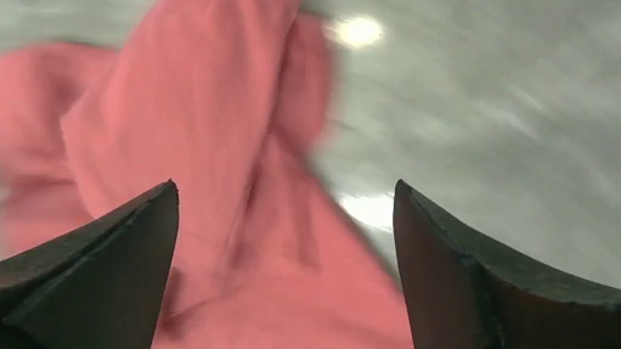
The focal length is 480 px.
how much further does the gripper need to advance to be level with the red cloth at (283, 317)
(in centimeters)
Around 3.4 cm
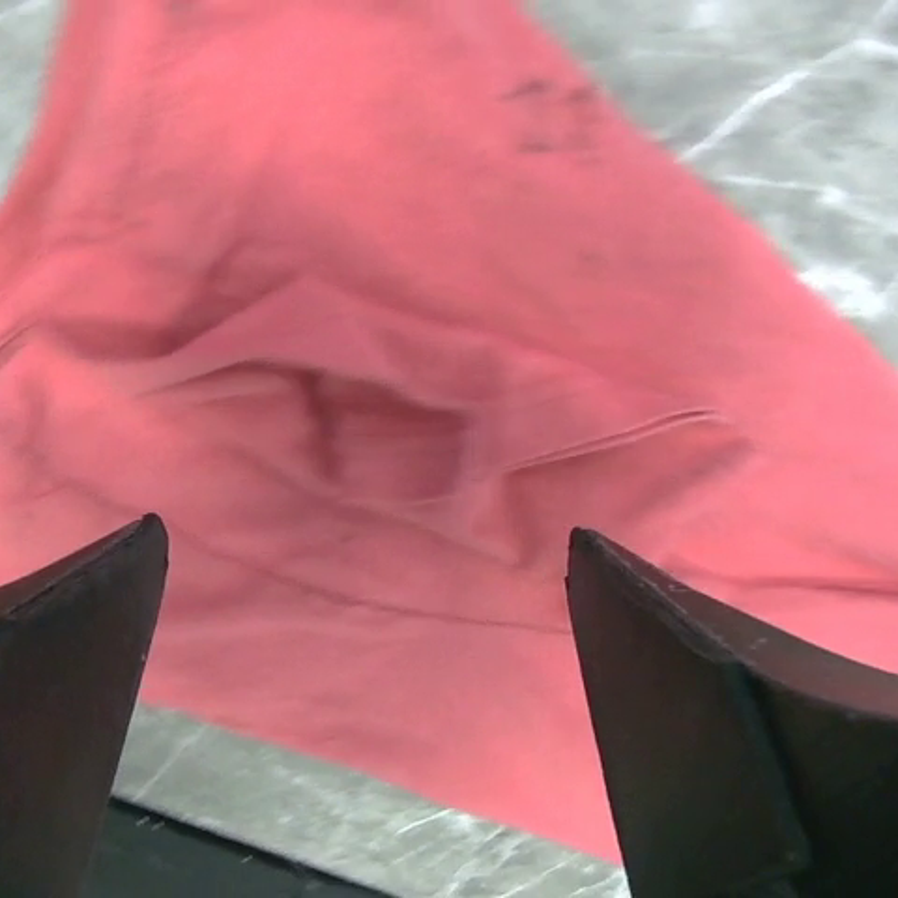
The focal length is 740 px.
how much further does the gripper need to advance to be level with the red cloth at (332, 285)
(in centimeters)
Around 9.5 cm
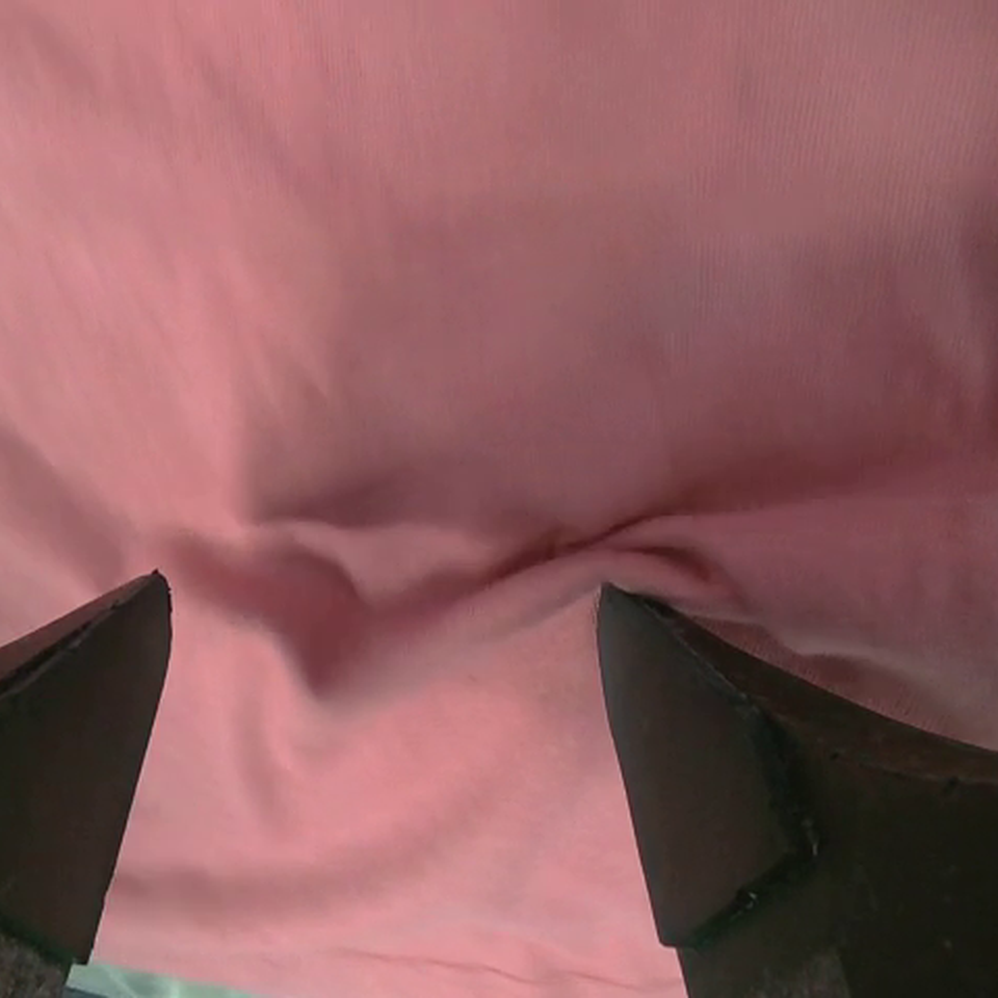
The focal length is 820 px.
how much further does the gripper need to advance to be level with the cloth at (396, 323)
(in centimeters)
Around 2.6 cm
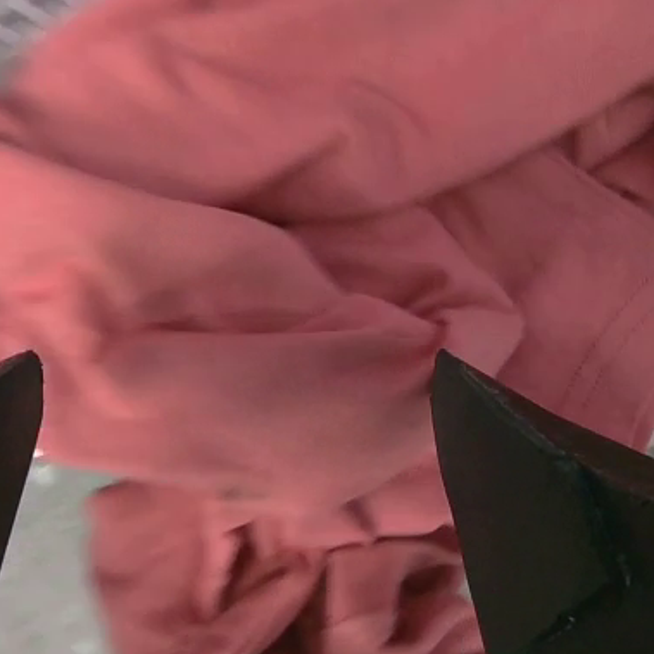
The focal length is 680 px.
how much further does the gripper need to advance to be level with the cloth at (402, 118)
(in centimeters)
Around 6.9 cm
